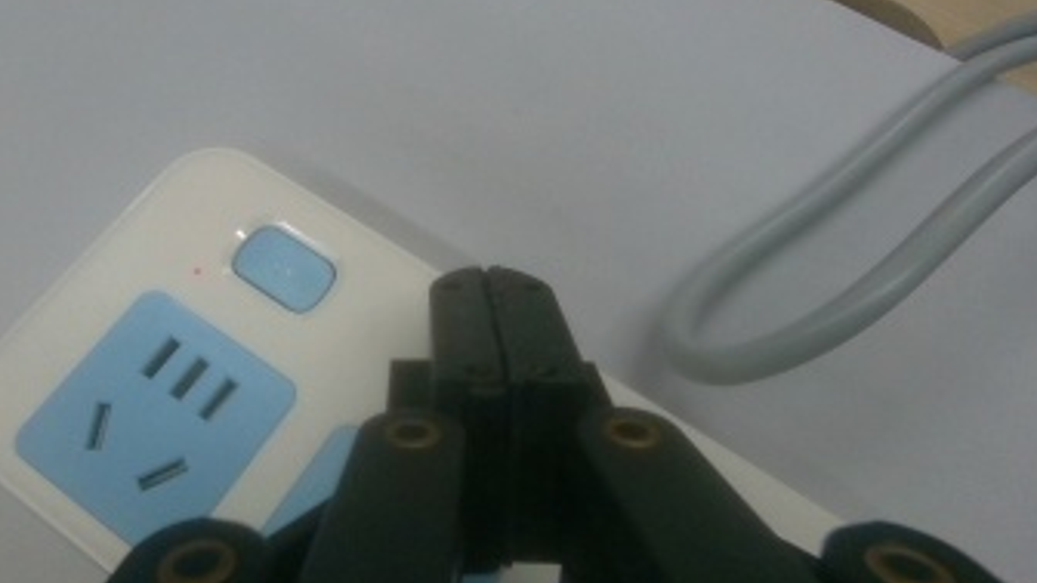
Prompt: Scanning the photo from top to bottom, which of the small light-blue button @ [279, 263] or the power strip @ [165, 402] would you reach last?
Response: the power strip

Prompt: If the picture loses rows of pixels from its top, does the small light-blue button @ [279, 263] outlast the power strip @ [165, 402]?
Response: no

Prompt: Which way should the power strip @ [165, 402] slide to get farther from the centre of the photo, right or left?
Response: left

